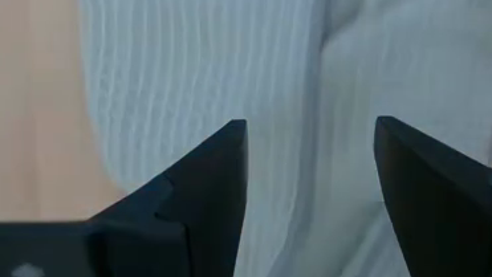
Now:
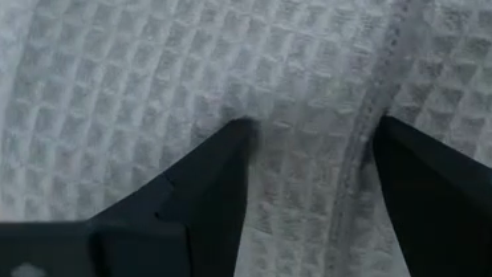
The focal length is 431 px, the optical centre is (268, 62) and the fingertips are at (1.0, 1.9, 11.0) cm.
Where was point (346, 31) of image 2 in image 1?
[288, 62]
